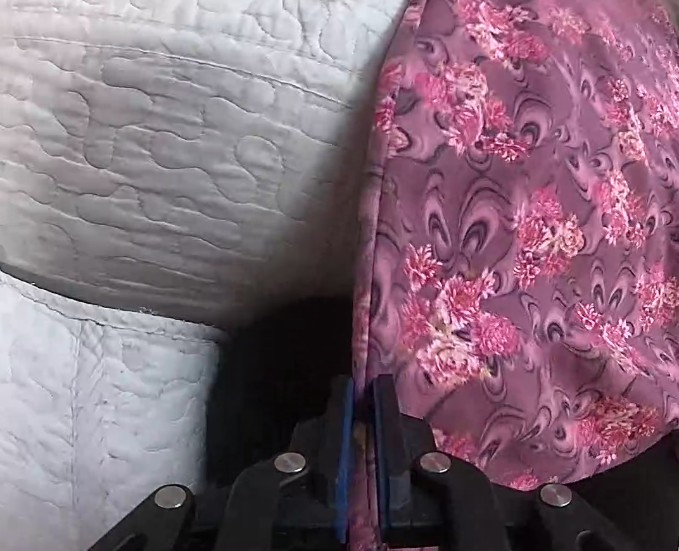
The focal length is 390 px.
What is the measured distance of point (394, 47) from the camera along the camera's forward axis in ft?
0.47

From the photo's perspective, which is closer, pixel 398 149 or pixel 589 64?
pixel 398 149

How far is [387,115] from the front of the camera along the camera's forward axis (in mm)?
131

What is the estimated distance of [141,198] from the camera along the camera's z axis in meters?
0.15

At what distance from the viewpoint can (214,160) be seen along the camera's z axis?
146mm

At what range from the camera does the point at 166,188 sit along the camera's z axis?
147 millimetres

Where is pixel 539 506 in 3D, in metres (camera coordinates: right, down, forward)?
(0.037, 0.043, 0.056)

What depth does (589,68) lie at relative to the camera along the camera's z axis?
0.19m

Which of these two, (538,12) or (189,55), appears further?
(538,12)

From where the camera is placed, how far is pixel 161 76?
124 mm

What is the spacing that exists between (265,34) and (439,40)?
0.07m

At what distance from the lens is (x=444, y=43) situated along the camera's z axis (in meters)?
0.15

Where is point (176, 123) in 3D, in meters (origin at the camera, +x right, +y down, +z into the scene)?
(-0.064, -0.059, 0.133)

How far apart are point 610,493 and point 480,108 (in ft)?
0.75

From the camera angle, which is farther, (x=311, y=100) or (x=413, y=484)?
(x=311, y=100)

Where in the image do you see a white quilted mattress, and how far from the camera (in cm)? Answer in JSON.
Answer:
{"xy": [142, 81], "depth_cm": 12.3}

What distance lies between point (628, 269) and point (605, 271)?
0.090 ft
